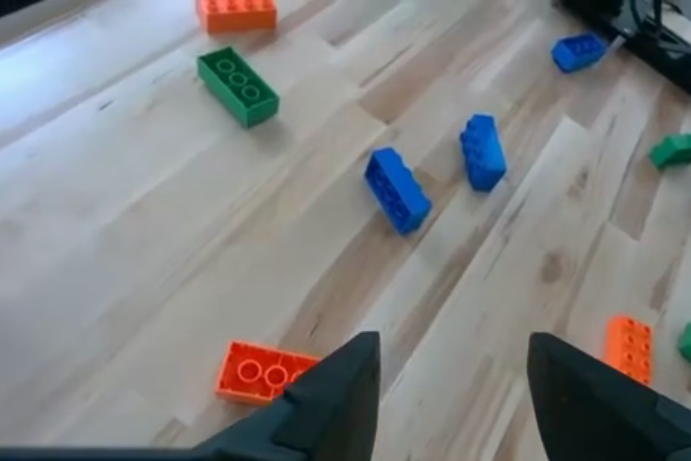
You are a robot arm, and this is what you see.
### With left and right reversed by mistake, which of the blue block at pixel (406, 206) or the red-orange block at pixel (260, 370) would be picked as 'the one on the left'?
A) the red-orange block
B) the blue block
B) the blue block

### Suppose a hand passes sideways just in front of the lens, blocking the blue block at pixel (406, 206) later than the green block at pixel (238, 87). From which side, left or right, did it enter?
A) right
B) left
B) left

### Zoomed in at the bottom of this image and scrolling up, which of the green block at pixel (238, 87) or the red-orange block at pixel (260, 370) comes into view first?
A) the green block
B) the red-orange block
B) the red-orange block

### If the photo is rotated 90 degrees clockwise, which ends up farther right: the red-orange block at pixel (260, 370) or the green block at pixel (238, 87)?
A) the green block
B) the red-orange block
A) the green block

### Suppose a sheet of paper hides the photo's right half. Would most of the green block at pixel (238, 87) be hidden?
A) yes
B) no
B) no

